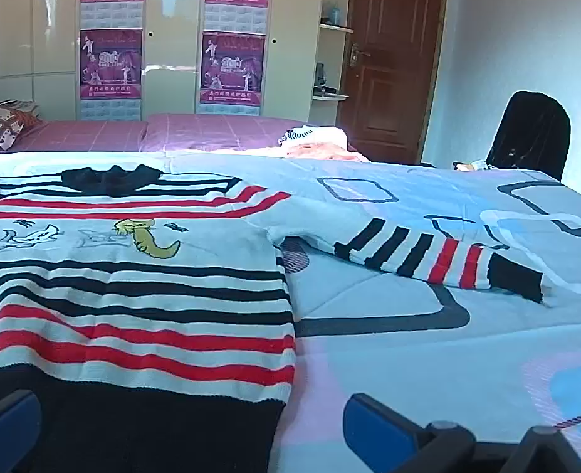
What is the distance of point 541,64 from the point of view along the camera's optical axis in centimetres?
269.5

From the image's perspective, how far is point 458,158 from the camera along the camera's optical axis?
12.066ft

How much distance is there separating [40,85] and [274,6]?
62.34 inches

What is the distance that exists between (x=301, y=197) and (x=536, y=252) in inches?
15.68

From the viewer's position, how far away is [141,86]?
2788 mm

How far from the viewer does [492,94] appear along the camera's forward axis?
10.571 feet

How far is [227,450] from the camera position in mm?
281

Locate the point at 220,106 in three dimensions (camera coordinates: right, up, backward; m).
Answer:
(-0.432, 0.857, -2.983)

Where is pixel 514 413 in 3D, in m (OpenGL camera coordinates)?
(0.206, -0.146, -0.359)

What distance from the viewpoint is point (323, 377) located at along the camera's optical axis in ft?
1.212

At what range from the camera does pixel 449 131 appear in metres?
3.769

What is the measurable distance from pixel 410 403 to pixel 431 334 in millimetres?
111

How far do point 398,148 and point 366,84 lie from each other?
0.640m

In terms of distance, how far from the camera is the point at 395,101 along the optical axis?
3.806 meters

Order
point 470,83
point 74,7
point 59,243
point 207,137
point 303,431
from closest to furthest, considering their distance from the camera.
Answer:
point 303,431 < point 59,243 < point 207,137 < point 74,7 < point 470,83

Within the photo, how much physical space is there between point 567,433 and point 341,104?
11.533ft

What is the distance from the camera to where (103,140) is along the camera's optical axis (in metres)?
1.986

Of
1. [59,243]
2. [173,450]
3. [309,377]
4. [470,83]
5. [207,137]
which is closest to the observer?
[173,450]

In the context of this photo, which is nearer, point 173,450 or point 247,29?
point 173,450

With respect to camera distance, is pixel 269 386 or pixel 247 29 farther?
pixel 247 29

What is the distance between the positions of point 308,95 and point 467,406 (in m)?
2.962

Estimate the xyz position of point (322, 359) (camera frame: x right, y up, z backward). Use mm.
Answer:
(29, -103, -389)

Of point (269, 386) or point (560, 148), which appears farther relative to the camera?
point (560, 148)
